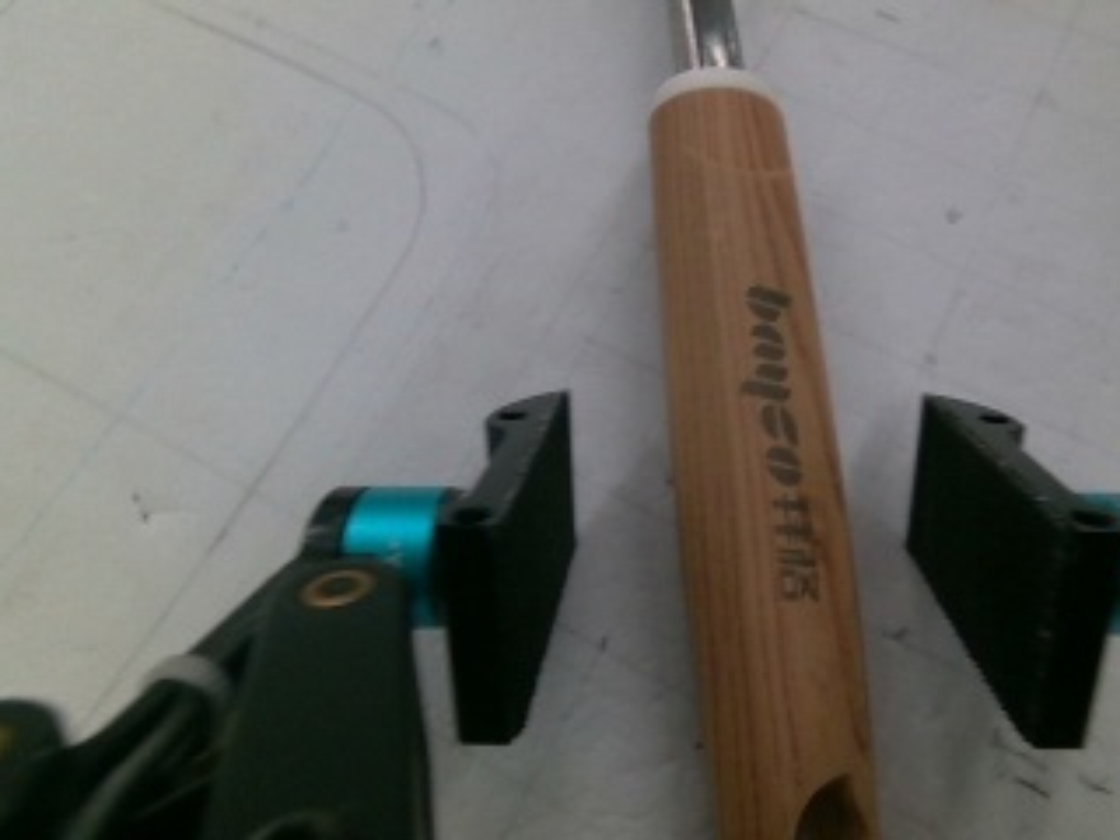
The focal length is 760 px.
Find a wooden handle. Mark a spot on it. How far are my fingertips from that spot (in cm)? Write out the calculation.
Where the fingertips would meet: pixel (743, 461), depth: about 11.2 cm
Wooden handle: pixel (757, 470), depth: about 9.0 cm
Forward = object depth - fingertip depth = 9.0 - 11.2 = -2.2 cm
Right of the fingertips: about 0.0 cm
Down from the fingertips: about 0.0 cm
Straight-line distance = sqrt(forward^2 + right^2 + down^2) = sqrt((-2.2)^2 + 0.0^2 + 0.0^2) = 2.2 cm
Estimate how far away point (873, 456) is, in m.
0.111
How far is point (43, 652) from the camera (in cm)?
10.2
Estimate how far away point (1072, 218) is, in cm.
12.6
